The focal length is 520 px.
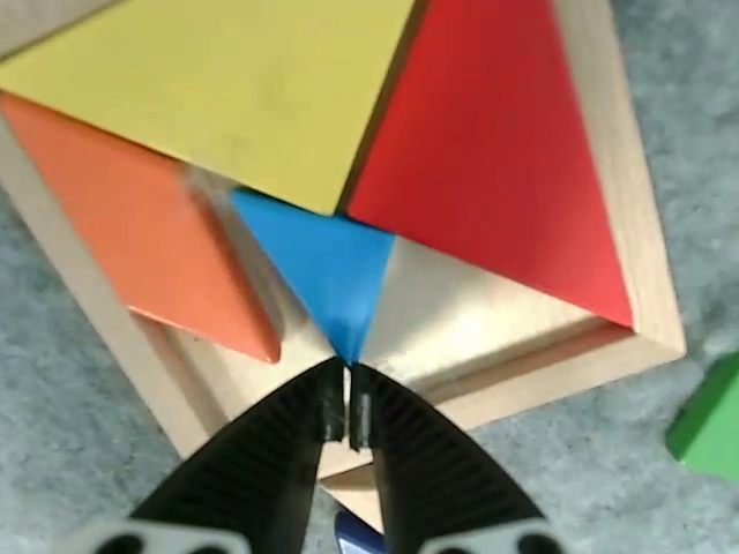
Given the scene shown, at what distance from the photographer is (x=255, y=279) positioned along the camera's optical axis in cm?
11.7

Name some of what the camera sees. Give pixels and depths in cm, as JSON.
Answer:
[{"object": "blue triangle", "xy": [329, 261], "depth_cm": 10.6}, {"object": "square wooden tray", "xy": [620, 195], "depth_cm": 10.5}, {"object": "orange parallelogram", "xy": [127, 219], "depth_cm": 10.5}, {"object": "red triangle", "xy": [497, 149], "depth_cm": 10.0}, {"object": "yellow triangle", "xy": [232, 81], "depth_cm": 9.5}]

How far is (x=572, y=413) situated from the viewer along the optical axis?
0.133 meters

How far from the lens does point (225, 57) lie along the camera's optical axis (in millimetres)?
94

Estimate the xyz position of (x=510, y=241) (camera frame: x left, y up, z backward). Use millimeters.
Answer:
(-26, 7, -107)

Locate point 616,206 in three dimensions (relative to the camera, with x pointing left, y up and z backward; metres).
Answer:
(-0.047, 0.014, -0.106)

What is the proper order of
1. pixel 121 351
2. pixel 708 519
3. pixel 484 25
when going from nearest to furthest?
pixel 484 25 < pixel 121 351 < pixel 708 519

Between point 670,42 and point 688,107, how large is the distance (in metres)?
0.014

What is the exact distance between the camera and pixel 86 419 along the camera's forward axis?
13.3 centimetres

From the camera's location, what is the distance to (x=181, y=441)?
125 mm

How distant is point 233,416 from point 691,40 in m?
0.131

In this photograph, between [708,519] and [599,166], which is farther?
[708,519]

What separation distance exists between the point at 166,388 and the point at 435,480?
0.069 meters

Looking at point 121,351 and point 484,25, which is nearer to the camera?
point 484,25

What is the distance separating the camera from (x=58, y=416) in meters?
0.133

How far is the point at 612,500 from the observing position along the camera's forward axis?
0.469 feet

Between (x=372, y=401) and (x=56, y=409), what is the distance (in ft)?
0.276

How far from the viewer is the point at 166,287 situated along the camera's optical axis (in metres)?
0.110
